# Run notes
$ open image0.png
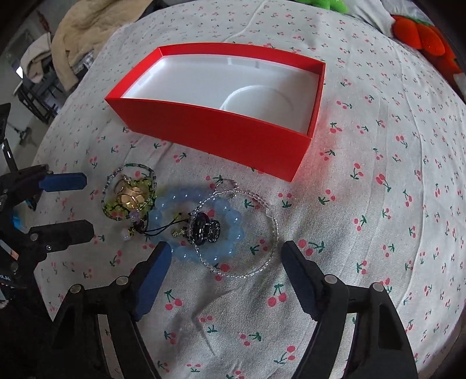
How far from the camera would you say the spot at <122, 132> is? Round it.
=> 17 centimeters
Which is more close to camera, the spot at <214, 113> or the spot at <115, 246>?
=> The spot at <214, 113>
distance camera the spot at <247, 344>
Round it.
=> 9 centimeters
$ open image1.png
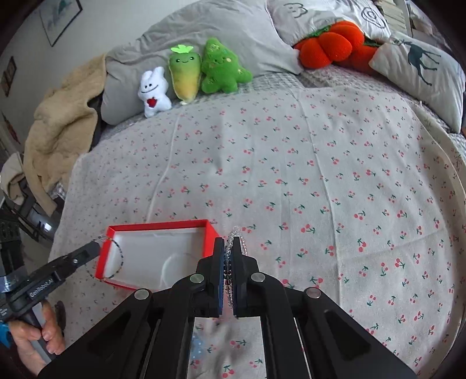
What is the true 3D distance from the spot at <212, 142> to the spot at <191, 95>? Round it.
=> 31 centimeters
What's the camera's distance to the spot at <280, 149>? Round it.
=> 31 centimeters
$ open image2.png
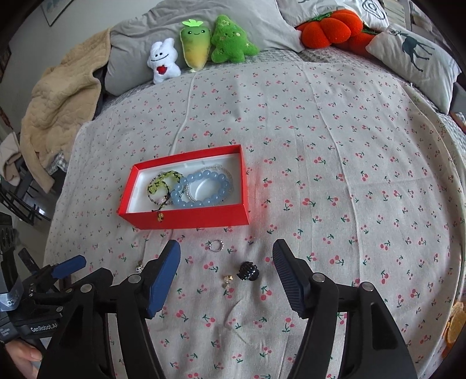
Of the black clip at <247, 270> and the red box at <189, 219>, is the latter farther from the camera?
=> Yes
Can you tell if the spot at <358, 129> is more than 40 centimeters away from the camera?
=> No
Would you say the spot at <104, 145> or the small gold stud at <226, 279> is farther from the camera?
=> The spot at <104, 145>
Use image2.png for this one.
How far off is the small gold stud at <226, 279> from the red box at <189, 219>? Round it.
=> 9 centimeters
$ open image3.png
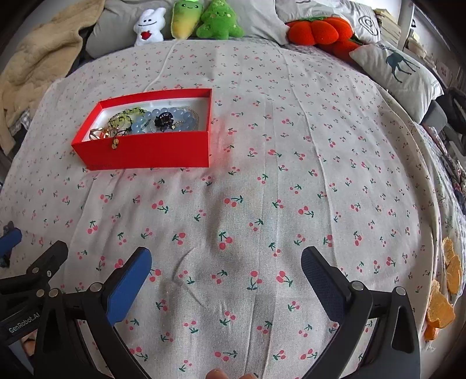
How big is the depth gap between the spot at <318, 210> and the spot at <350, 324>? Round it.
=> 14 centimeters
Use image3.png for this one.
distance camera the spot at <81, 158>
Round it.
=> 18 centimeters
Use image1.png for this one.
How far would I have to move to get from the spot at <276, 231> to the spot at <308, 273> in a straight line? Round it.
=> 7 centimeters
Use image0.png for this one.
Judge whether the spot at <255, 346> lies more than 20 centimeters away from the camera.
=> No
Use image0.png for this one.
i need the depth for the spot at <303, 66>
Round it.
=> 11 centimeters
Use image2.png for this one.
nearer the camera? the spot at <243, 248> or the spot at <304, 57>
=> The spot at <243, 248>
